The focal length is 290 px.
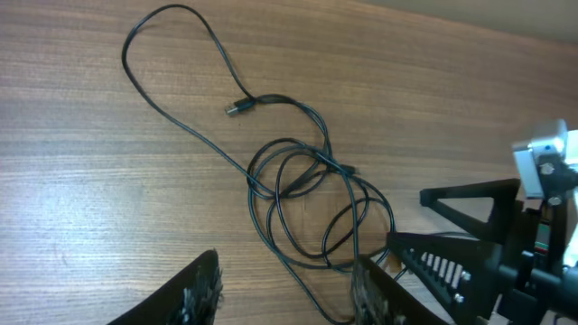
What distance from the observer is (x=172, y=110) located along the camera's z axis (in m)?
0.31

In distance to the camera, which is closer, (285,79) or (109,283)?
(109,283)

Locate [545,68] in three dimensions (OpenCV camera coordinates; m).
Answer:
(0.420, -0.156, 0.474)

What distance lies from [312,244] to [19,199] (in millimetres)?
276

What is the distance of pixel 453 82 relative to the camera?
1.370 feet

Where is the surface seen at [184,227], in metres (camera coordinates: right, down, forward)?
(-0.102, 0.063, 0.284)

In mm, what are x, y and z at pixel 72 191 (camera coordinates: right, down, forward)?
(-202, 27, 270)

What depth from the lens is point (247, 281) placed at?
0.930ft

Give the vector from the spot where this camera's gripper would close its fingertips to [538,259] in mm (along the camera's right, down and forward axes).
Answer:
(146, 22, 73)

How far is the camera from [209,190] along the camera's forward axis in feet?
0.98

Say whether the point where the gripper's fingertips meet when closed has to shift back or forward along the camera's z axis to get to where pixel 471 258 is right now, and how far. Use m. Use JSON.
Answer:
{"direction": "forward", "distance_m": 0.084}

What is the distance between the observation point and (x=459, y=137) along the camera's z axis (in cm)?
39.2

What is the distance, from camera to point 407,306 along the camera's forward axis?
0.06 m

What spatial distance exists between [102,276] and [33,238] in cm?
6.7

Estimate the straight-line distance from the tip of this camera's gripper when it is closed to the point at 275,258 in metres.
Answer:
0.21

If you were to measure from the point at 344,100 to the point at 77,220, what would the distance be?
31.0 centimetres

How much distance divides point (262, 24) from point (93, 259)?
1.039ft

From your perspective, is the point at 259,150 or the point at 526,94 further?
the point at 526,94

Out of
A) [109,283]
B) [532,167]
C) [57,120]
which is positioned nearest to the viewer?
[532,167]

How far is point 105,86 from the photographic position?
0.30m

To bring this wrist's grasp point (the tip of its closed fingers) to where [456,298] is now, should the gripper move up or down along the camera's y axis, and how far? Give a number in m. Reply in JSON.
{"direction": "down", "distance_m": 0.058}

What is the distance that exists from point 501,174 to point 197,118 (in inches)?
15.72

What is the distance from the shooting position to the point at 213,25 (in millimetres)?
353

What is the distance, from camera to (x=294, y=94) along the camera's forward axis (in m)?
0.35

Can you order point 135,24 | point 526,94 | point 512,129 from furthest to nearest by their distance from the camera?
1. point 526,94
2. point 512,129
3. point 135,24

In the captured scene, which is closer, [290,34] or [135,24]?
[135,24]

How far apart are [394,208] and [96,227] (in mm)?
309
